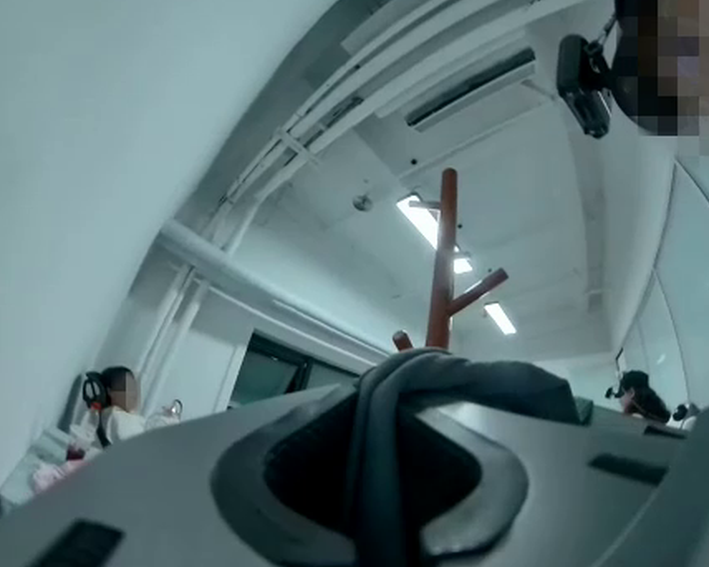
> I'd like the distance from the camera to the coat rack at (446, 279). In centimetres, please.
35.6
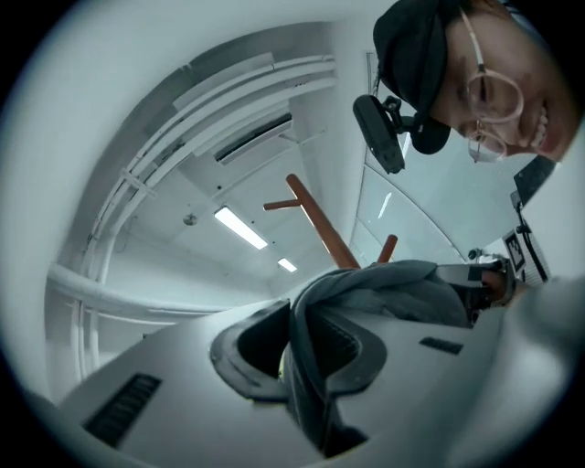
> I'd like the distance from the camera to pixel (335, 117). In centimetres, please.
127.5
